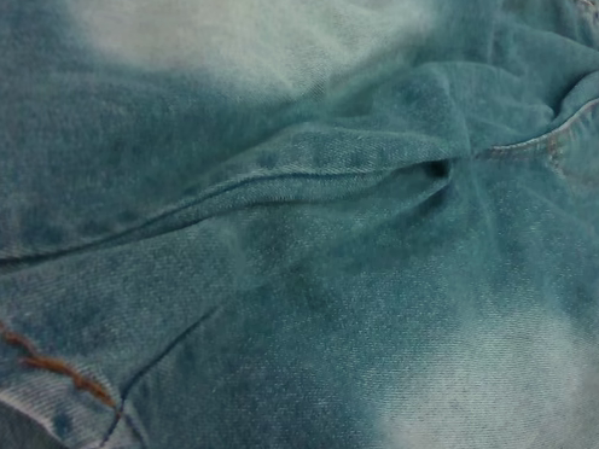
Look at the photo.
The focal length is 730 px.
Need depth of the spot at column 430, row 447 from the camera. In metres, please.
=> 0.24 metres
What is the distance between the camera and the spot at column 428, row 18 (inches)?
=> 14 inches
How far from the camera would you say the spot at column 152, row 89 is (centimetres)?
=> 25 centimetres
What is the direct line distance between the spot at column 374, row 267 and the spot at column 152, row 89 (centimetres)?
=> 10 centimetres
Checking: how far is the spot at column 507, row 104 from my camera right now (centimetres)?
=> 37 centimetres
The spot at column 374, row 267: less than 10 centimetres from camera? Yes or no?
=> no
